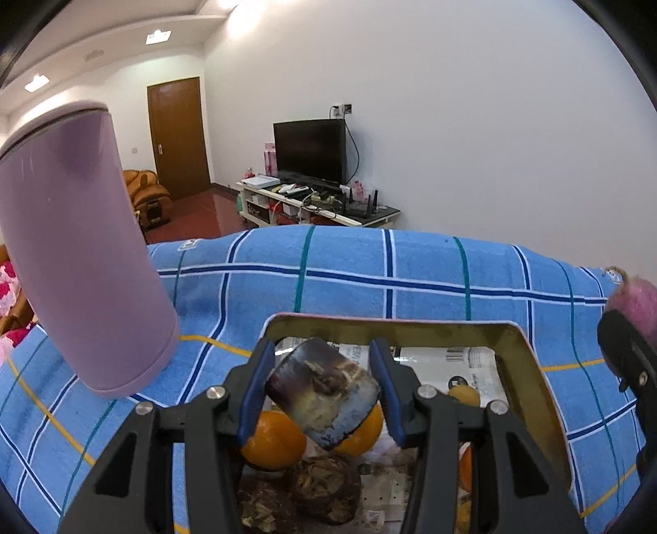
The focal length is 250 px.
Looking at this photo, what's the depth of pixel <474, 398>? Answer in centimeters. 13.6 centimeters
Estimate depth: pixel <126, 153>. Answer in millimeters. 2561 millimeters
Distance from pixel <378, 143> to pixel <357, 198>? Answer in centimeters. 38.2 centimeters
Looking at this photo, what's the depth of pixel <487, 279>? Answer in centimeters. 21.0 centimeters
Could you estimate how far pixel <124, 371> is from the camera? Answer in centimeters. 15.1 centimeters
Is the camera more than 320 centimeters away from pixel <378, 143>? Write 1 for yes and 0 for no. 0
